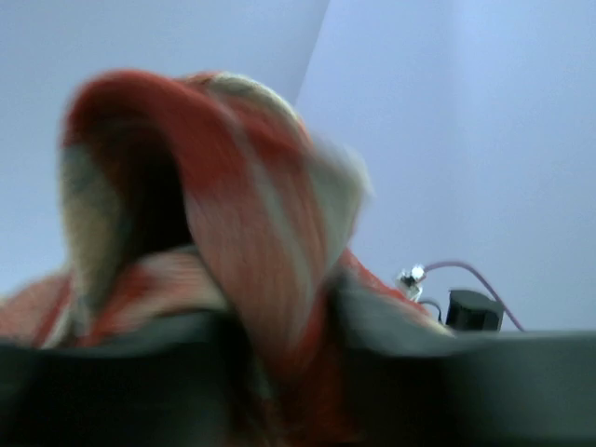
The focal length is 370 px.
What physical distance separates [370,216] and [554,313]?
1.340ft

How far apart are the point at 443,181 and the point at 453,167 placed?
3.3cm

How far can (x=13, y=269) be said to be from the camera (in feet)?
1.892

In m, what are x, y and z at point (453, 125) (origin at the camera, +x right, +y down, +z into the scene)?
(0.294, -0.200, 0.699)

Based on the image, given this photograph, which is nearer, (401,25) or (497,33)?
(497,33)

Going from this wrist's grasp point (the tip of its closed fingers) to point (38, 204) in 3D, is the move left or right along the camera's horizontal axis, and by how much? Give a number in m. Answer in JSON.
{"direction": "left", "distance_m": 0.391}

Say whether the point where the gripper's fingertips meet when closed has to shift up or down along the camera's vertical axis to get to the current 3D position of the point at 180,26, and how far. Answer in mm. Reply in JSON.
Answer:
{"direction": "up", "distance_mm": 339}

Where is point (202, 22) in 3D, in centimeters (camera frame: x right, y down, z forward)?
(-16.4, -34.4, 60.3)

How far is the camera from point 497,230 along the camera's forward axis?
0.667m

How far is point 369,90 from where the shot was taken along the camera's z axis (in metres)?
0.807

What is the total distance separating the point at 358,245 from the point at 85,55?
2.172 ft

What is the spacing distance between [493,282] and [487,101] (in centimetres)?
33.4

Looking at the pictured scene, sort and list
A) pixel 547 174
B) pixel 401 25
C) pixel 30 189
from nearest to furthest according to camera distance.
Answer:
pixel 30 189 < pixel 547 174 < pixel 401 25

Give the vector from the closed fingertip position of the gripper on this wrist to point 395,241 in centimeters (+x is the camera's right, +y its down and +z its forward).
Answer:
(22.4, 1.3, 68.9)

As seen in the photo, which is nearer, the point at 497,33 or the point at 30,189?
the point at 30,189

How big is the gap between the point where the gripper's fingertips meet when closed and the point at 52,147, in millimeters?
522

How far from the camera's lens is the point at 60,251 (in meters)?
0.623

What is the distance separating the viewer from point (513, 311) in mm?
665

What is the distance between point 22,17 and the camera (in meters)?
0.429

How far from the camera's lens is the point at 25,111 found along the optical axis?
0.468 metres

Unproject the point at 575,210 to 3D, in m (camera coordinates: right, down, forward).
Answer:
(0.443, -0.029, 0.579)

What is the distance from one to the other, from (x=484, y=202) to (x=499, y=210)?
3.0 cm

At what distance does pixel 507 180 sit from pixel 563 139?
0.102 metres

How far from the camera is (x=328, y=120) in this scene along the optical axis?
888 mm

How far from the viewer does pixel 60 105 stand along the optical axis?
49.9 centimetres

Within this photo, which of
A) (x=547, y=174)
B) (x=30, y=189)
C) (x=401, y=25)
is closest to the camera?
(x=30, y=189)

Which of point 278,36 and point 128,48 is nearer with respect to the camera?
point 128,48
